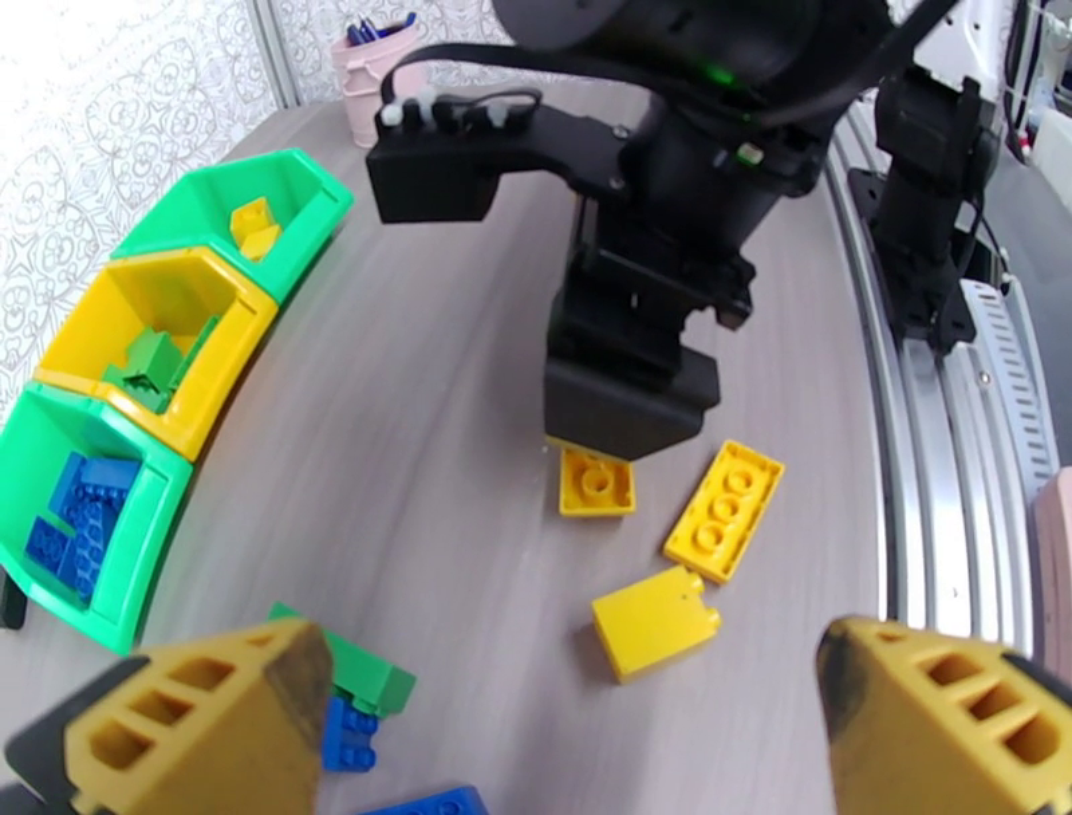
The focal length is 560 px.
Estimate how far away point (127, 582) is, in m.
0.206
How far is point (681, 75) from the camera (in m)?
0.106
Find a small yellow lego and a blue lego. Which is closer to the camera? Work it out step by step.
Small yellow lego: pixel (596, 483), depth ≈ 25.0 cm
Blue lego: pixel (346, 735), depth ≈ 17.5 cm
Depths: 17.5 < 25.0
Closer to the camera: blue lego
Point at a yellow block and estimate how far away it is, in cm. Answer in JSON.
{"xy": [654, 621], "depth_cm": 19.3}
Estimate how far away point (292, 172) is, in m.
0.374
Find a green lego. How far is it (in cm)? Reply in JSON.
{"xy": [351, 666], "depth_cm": 18.9}
